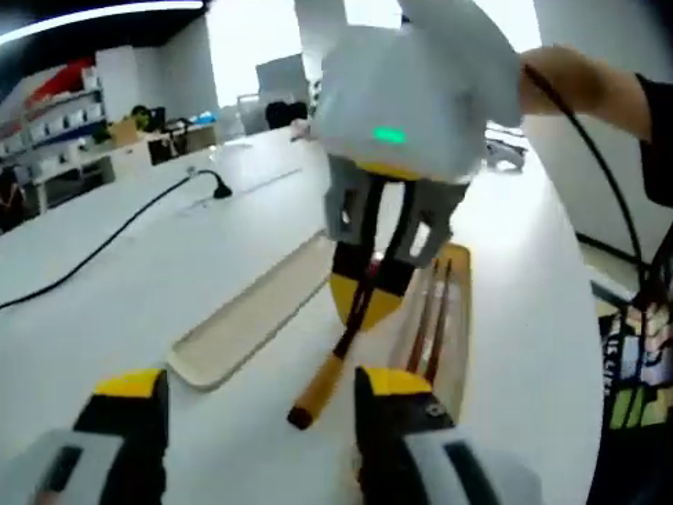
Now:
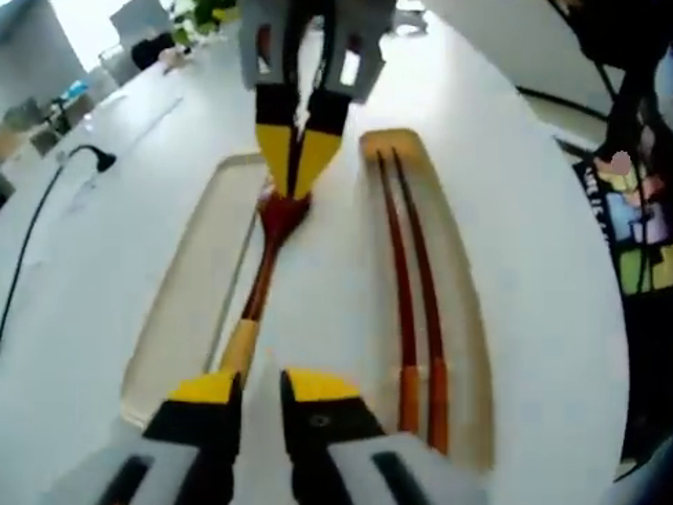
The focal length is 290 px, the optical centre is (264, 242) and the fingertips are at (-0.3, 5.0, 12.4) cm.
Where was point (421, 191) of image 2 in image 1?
[456, 298]
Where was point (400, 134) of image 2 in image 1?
[459, 250]
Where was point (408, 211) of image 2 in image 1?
[441, 309]
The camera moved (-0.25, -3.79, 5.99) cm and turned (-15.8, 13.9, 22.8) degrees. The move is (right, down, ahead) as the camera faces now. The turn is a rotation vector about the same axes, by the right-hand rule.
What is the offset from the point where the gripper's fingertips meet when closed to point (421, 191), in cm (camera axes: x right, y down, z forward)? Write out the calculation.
Same point in image 1: (456, 298)
Lens distortion: too large to triangulate
Depth ≈ 18.6 cm
Right of the camera ≈ 11.4 cm
Down from the camera ≈ -3.7 cm
From the fingertips = (right, down, depth) - fingertips = (11.4, -3.7, 18.6) - (-0.3, 5.0, 12.4) = (11.7, -8.7, 6.2) cm
Between the fingers? no
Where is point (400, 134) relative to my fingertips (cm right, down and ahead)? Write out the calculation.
Same point in image 1: (459, 250)
Lens distortion: too large to triangulate
Depth ≈ 20.6 cm
Right of the camera ≈ 11.1 cm
Down from the camera ≈ -8.8 cm
From the fingertips = (right, down, depth) - fingertips = (11.1, -8.8, 20.6) - (-0.3, 5.0, 12.4) = (11.4, -13.8, 8.2) cm
Between the fingers? no
